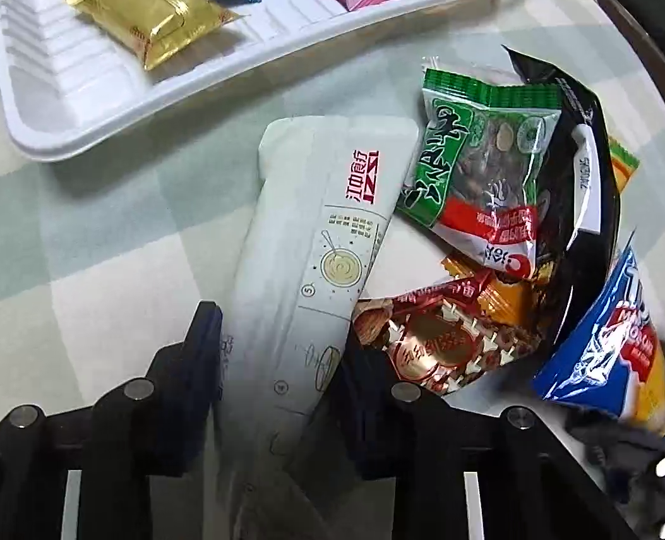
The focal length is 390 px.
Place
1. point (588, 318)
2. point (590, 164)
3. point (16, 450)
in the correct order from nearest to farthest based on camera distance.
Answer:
1. point (16, 450)
2. point (588, 318)
3. point (590, 164)

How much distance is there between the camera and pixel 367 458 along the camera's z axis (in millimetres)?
73

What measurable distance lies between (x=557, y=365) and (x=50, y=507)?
0.132 meters

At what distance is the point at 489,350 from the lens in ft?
0.439

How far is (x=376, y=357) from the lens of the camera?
101 millimetres

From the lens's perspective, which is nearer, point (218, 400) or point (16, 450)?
point (16, 450)

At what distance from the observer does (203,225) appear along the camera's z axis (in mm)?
132

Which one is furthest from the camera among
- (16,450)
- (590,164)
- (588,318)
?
(590,164)

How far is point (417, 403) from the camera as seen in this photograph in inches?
3.22

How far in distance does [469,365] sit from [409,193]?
6.8cm

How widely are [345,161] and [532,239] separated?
0.080 meters

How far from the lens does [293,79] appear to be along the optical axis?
15.2 cm

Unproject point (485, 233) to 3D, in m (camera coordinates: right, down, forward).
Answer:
(0.060, -0.013, 0.143)

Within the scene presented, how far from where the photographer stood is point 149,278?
12.4 cm

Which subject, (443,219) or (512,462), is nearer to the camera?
(512,462)

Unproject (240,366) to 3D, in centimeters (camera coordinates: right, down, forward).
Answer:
(-2.5, 2.7, 10.5)

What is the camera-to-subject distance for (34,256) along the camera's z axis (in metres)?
0.116

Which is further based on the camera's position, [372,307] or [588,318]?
[372,307]

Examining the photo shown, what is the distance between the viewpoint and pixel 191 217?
5.20 inches

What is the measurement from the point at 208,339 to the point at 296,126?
8.6 centimetres

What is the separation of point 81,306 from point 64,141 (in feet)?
0.191

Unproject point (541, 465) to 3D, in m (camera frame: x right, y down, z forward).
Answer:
(0.045, 0.042, 0.066)

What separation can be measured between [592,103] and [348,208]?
124mm
